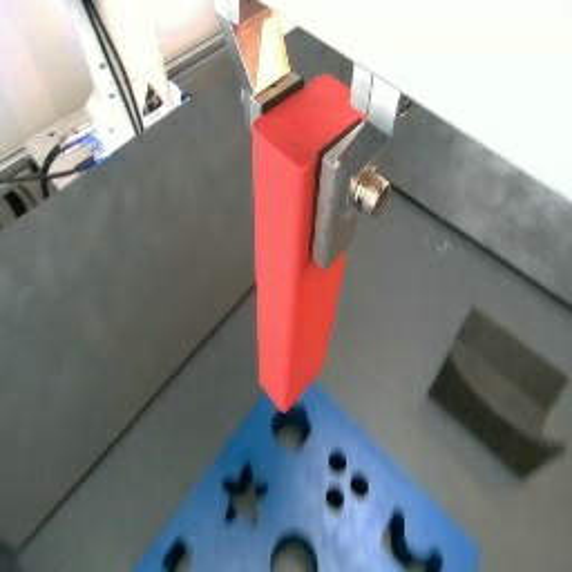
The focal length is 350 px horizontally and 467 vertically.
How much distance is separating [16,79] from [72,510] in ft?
2.268

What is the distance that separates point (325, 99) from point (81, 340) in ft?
1.191

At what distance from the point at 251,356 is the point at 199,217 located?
154 millimetres

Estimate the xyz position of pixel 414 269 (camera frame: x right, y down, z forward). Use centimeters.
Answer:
(20.7, -2.2, 53.5)

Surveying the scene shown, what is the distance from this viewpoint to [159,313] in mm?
438

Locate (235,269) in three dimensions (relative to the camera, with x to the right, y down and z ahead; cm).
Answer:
(-6.2, -2.0, 49.6)

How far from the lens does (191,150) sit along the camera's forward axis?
17.92 inches

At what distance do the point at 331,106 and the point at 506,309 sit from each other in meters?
0.483

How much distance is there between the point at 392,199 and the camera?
0.609 metres

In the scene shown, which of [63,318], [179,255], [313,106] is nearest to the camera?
[313,106]

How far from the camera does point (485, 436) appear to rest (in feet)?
1.310

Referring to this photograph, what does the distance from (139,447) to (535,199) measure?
599mm

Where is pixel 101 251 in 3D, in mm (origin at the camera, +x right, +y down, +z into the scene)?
(-204, -32, 399)

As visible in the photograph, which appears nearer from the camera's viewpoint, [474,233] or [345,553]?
[345,553]

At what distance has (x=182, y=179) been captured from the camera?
0.450 metres

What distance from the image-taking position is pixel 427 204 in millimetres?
586

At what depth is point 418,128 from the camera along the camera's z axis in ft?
1.932

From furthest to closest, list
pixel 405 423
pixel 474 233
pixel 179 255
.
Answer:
pixel 474 233, pixel 179 255, pixel 405 423

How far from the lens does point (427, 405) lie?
43.3 cm

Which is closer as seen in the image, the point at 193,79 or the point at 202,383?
the point at 202,383

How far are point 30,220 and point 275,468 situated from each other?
0.319 meters

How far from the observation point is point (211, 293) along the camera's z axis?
0.476 m

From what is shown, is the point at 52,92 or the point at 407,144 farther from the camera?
the point at 52,92
